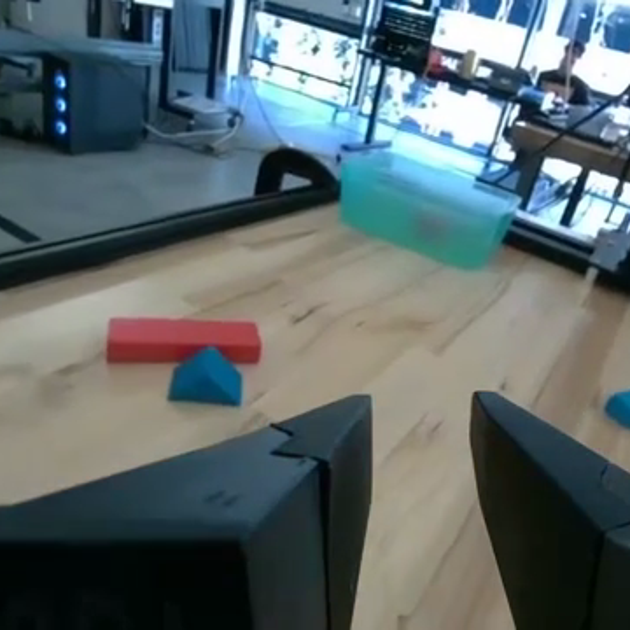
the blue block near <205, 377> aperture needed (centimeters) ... 3.8
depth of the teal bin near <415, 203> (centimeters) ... 58.7
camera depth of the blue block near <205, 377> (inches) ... 12.6
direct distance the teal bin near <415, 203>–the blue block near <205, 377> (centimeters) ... 33.8
